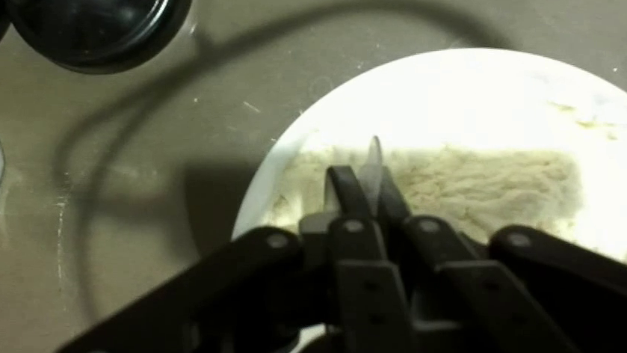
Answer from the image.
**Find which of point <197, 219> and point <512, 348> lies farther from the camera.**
Point <197, 219>

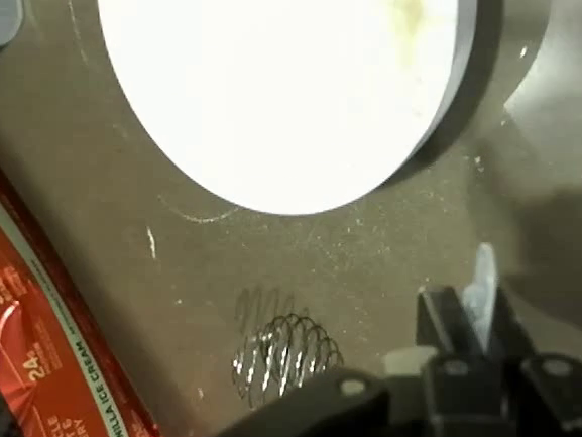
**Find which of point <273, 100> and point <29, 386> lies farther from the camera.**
Point <29, 386>

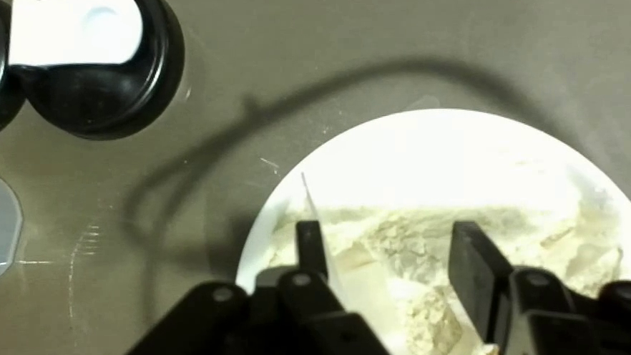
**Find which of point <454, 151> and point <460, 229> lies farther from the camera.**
Point <454, 151>

